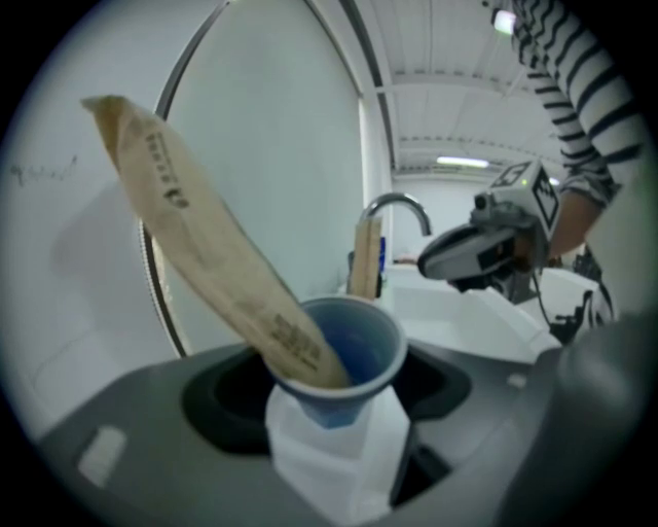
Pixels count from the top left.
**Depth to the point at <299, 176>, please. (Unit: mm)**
458

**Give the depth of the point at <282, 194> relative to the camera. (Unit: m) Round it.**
0.39

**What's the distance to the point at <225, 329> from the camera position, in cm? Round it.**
25

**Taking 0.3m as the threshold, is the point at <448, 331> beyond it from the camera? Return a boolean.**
true

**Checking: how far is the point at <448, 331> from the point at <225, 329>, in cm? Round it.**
59

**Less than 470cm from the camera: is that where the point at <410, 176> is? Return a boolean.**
true

